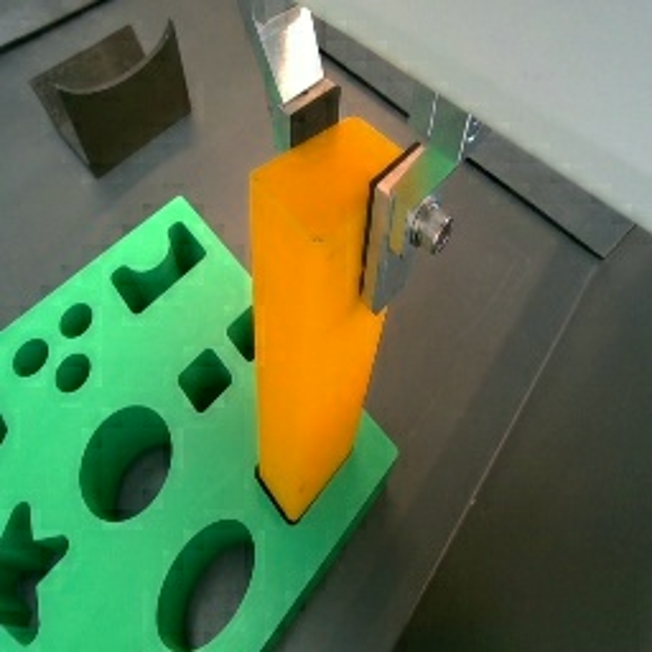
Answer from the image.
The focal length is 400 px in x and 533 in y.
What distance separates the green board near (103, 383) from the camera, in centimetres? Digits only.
25.5
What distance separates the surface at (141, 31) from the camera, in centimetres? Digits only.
51.4
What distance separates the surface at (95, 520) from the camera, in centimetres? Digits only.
22.1
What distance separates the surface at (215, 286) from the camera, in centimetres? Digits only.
28.9
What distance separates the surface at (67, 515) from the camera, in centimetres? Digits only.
22.1
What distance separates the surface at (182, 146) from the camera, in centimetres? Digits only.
42.4
